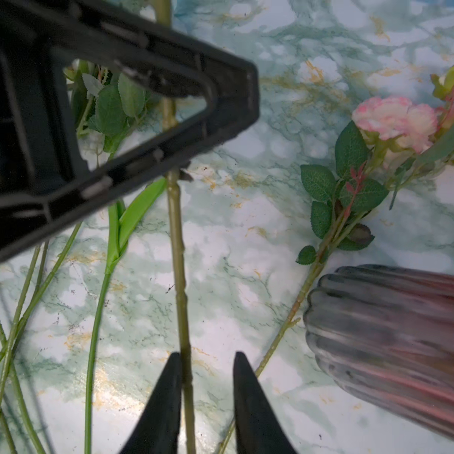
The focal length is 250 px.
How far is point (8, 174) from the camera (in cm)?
6.4
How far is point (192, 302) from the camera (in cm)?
26.4
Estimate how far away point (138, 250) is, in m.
0.283
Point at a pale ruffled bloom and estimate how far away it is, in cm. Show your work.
Location: (391, 117)
Opposite edges: (389, 138), (402, 97)
Apparent span = √((402 - 389)² + (138 - 97)²) = 43 px
Physical span ≈ 3.8 cm
Depth = focal length × physical span / apparent span = 250 × 3.8 / 43 = 22.1 cm
